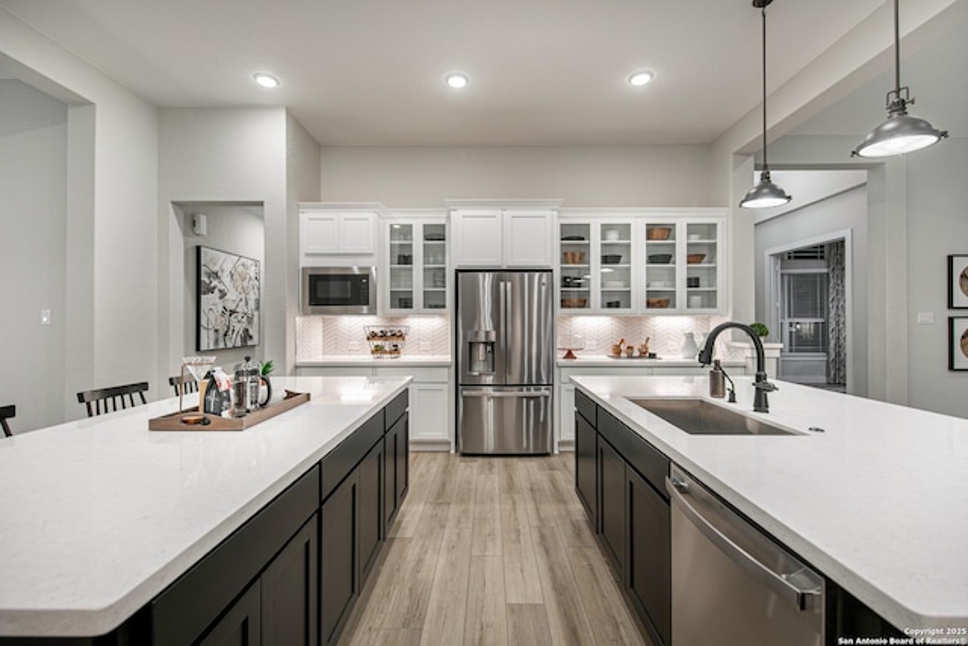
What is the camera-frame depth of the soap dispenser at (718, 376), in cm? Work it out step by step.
Edge pixels: (717, 359), (717, 398)
Physical size across the view ≈ 18.5 cm
Apparent size = 398 − 359 = 39 px
Focal length ≈ 440 px
Distance from the camera = focal length × physical size ÷ apparent size = 440 × 18.5 ÷ 39 = 208.7 cm
